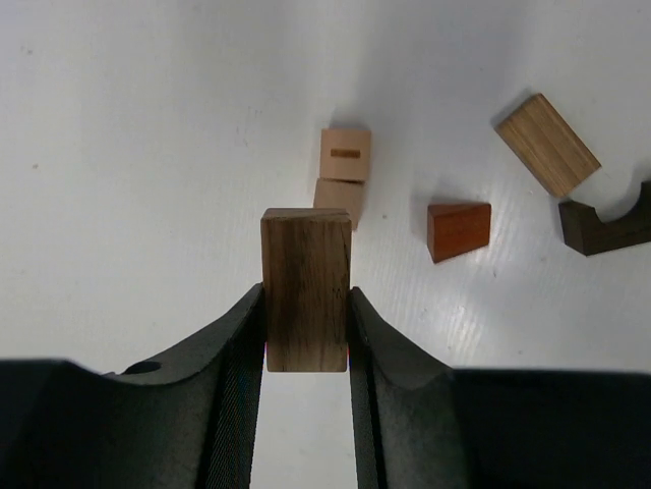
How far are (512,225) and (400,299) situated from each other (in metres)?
0.092

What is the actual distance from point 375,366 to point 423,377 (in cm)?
1.0

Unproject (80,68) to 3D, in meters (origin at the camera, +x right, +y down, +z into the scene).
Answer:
(-0.173, -0.127, 0.280)

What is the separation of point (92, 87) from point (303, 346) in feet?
0.854

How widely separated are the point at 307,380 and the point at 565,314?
0.197 m

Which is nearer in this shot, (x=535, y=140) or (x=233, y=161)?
(x=535, y=140)

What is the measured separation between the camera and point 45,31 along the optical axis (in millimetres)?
276

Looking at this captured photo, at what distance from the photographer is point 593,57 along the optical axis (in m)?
0.234

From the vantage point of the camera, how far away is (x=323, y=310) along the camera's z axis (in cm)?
13.7

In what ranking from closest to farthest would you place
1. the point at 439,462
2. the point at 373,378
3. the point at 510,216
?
the point at 439,462
the point at 373,378
the point at 510,216

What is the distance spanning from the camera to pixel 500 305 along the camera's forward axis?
28.2cm

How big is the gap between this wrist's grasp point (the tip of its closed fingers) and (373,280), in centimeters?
14.8

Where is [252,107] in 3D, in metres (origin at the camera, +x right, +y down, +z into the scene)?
(-0.048, -0.095, 0.270)

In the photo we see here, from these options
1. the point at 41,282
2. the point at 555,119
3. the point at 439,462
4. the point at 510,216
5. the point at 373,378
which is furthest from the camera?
the point at 41,282

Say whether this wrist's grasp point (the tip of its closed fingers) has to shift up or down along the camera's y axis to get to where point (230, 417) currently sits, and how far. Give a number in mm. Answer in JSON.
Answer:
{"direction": "down", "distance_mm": 20}

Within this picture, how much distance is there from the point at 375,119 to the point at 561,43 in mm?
117

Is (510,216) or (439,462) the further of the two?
(510,216)

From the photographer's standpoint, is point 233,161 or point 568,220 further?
point 233,161

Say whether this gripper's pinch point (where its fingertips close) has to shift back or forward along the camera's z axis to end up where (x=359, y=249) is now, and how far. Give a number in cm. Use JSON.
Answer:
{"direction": "forward", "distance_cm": 13.7}

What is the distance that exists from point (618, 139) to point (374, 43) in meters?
0.163

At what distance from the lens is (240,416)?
98 mm

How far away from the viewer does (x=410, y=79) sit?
0.825 ft

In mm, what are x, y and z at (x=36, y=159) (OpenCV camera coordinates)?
(-222, -68, 304)

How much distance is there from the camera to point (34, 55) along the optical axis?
0.926ft

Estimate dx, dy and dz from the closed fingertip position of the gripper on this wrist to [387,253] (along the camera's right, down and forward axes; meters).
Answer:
(0.051, -0.013, 0.135)

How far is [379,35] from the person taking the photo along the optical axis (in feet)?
0.811

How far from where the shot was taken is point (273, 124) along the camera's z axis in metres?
0.271
